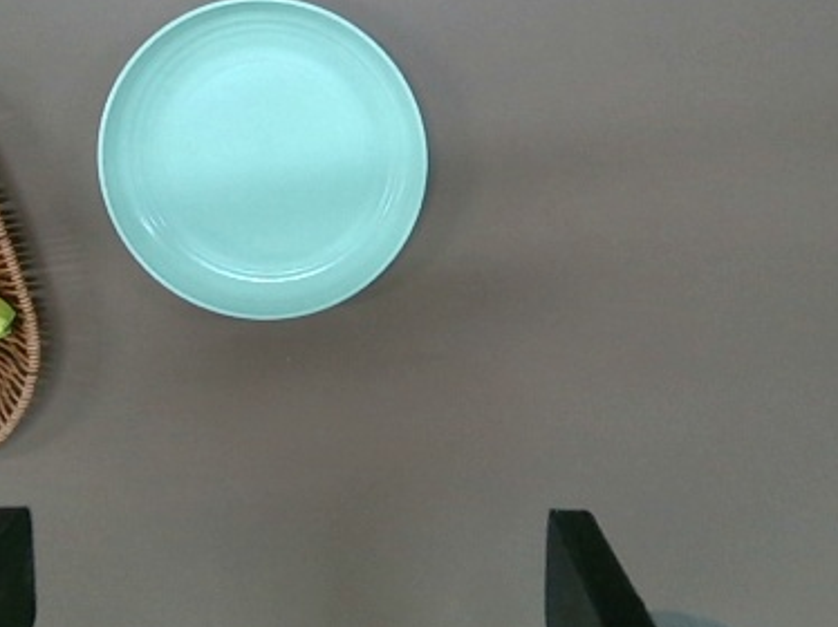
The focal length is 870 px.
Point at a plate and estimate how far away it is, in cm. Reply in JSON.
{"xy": [263, 157], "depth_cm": 54.0}
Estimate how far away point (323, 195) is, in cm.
54.5
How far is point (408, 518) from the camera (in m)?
0.604
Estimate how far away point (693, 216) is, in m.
0.553
